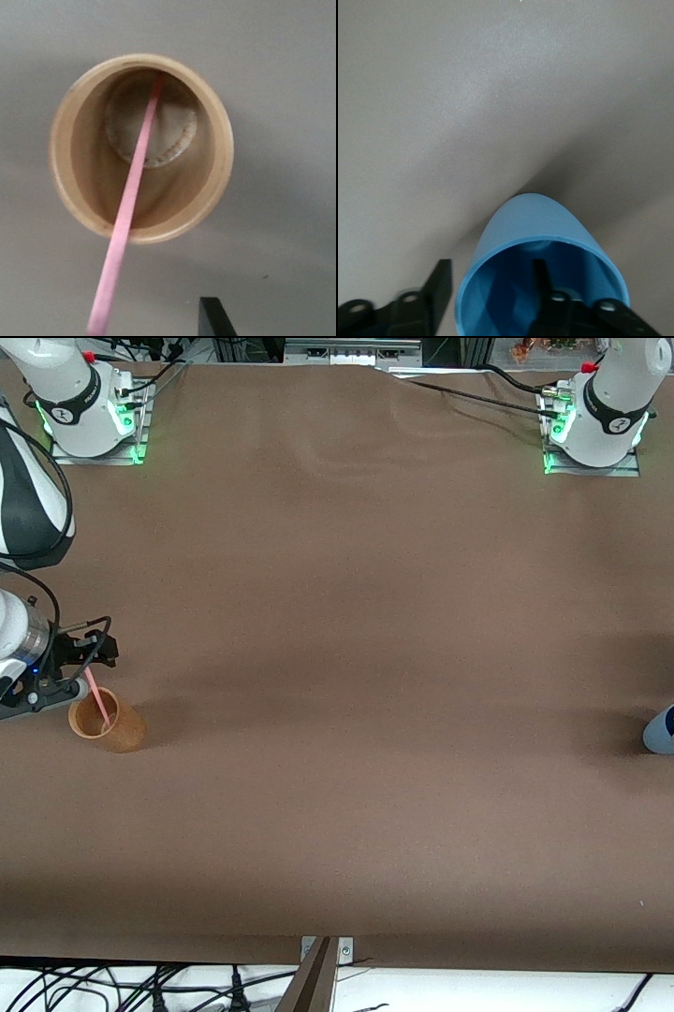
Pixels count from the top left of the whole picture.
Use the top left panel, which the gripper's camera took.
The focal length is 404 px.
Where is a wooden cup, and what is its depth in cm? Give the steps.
Position in the image: (211, 179)
Edge pixels: (49, 149), (233, 149)
Apparent size = 233 − 49 = 184 px
Real size ≈ 8.1 cm
Distance = focal length × real size ÷ apparent size = 404 × 8.1 ÷ 184 = 17.8 cm
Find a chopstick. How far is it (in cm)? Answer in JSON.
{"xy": [125, 225], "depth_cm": 17.4}
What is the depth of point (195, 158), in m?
0.245
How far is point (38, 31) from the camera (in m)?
0.287
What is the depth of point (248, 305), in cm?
31.8
